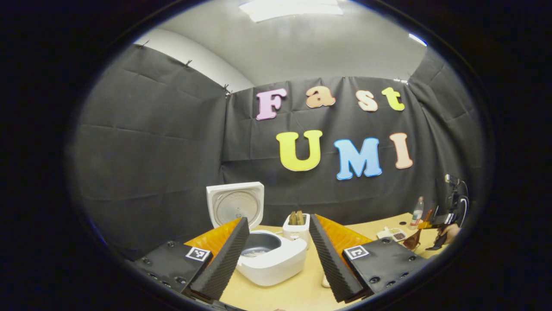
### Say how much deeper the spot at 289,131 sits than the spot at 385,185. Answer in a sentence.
How much farther the spot at 289,131 is than the spot at 385,185 from the camera: 12.8 in.

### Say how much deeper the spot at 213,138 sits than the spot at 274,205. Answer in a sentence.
How much farther the spot at 213,138 is than the spot at 274,205 from the camera: 6.3 in.

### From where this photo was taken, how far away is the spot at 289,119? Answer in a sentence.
Along the camera's viewing axis, the spot at 289,119 is 41.9 in out.

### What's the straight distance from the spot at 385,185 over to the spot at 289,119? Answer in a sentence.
The straight-line distance between the spot at 385,185 and the spot at 289,119 is 36.8 in.

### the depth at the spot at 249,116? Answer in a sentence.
The camera is separated from the spot at 249,116 by 47.5 in.

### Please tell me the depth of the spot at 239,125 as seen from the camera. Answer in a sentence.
In this image, the depth of the spot at 239,125 is roughly 48.4 in.

